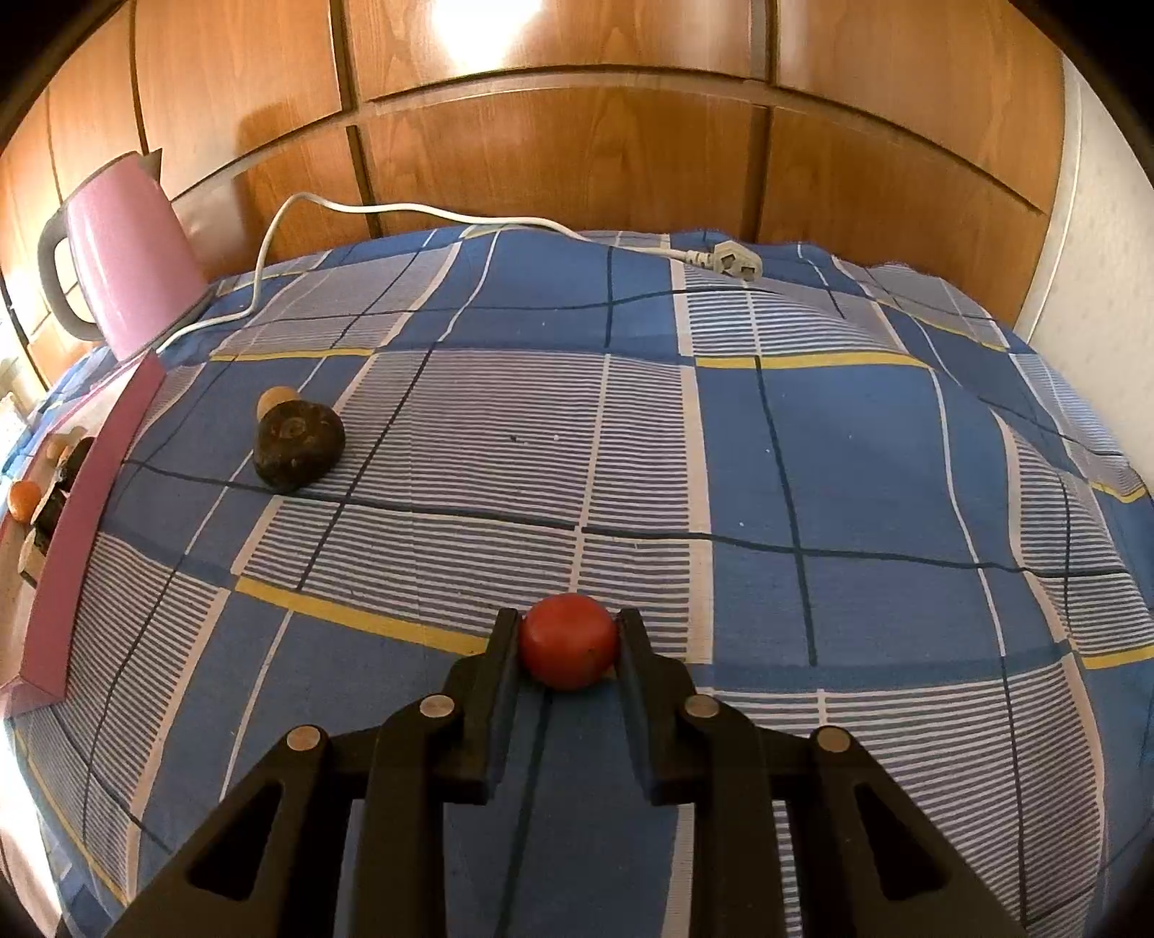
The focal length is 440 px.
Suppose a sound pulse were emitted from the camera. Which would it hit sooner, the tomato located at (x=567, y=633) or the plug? the tomato
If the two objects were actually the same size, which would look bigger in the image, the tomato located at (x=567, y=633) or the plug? the tomato
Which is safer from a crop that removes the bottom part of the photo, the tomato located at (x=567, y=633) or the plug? the plug
